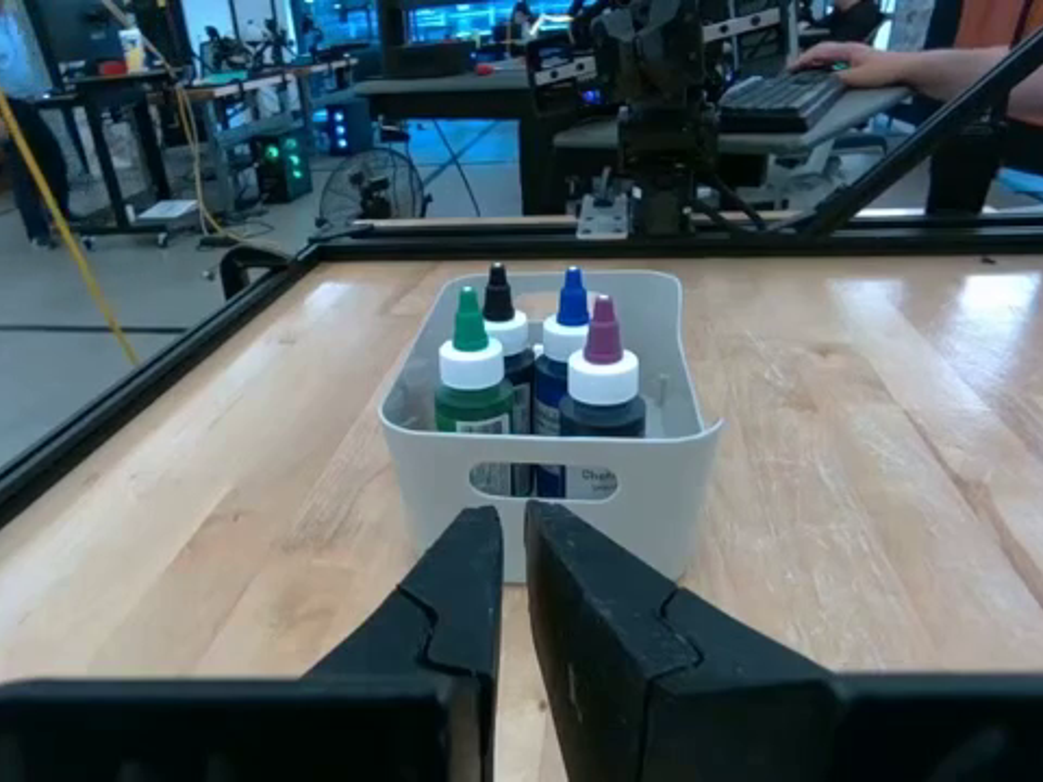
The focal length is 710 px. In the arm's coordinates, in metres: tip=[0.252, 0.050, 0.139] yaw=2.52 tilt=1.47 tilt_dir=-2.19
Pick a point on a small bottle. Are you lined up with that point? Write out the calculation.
Small bottle: pixel (600, 405)
Where the gripper would land if it went straight down: below the image
Error right in the image ≈ 0.050 m
Error up in the image ≈ 0.162 m
Image right, in the arm's axes = (cos(yaw), sin(yaw)) = (cos(2.52), sin(2.52)) = (-0.813, 0.582)
Image up, in the arm's axes = (-sin(yaw), cos(yaw)) = (-0.582, -0.813)
Move = error right × image right + error up × image up = 0.050 × (-0.813, 0.582) + 0.162 × (-0.582, -0.813) = (-0.135, -0.103) m
Target = tip + move = (0.252, 0.050) + (-0.135, -0.103) = (0.117, -0.053) m
Distance to move = √((-0.135)² + (-0.103)²) = 0.170 m
Lined up (within 0.02 m)? 0.170 ≥ 0.02, so no
